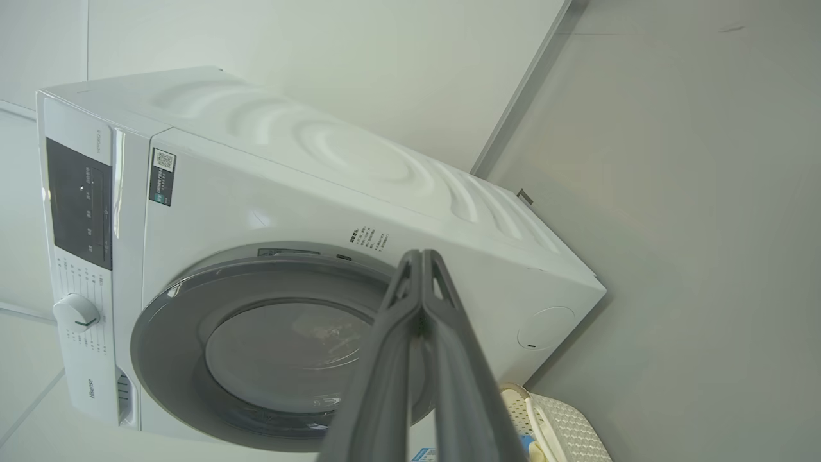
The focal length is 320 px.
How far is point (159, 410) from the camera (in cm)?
55.6
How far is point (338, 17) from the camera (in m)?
0.807
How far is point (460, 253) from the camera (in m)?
0.454
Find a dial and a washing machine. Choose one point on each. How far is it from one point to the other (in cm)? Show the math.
Dial: pixel (75, 310), depth ≈ 41.7 cm
Washing machine: pixel (240, 210), depth ≈ 39.3 cm
Offset across the image ≈ 28.1 cm
Depth offset = 41.7 − 39.3 = 2.4 cm
Total distance = √(offset across the image² + depth offset²) = √(28.1² + 2.4²) = 28.2 cm
